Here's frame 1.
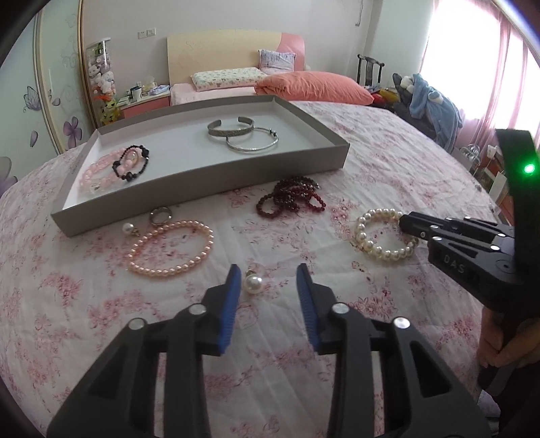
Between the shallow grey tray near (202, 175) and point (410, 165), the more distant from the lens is point (410, 165).
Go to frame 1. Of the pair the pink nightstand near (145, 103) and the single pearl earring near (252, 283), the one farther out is the pink nightstand.
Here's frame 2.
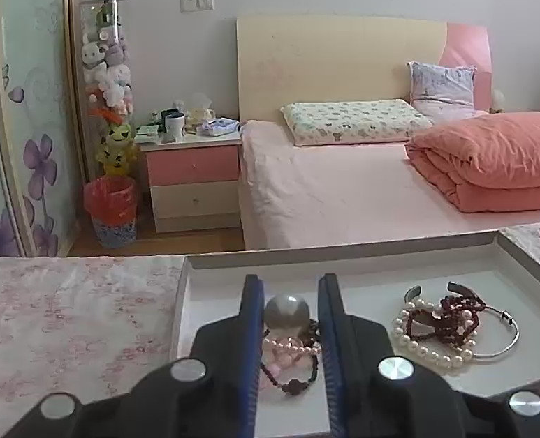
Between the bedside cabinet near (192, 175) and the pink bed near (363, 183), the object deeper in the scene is the bedside cabinet.
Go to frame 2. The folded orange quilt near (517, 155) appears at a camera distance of 115 cm.
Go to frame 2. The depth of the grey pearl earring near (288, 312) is 12 cm.
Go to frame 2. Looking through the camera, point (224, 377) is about 8 cm away.
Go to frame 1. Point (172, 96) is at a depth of 138 cm.
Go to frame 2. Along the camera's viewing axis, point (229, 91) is 220 cm out.
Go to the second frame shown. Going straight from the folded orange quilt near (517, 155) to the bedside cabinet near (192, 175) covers 140 cm.
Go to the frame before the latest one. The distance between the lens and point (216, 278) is 14 cm.
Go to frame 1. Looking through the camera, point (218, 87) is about 142 cm away.
